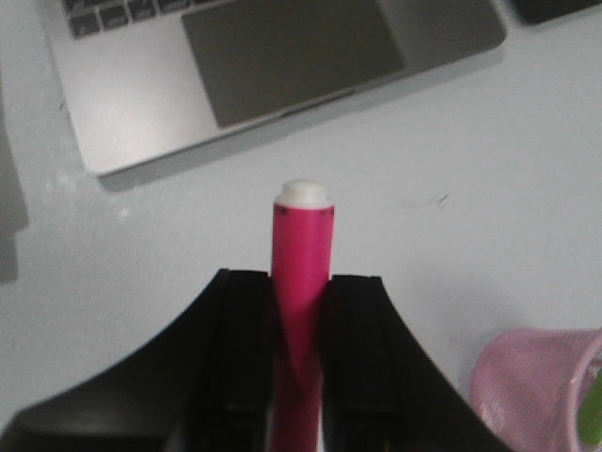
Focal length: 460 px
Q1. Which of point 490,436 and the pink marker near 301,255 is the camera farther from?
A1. The pink marker near 301,255

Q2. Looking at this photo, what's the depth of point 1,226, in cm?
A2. 28.2 cm

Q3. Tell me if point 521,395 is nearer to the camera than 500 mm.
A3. Yep

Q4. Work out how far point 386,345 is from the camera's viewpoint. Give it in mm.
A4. 89 mm

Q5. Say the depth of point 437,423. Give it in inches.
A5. 2.8 in

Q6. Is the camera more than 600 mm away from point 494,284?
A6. Nope

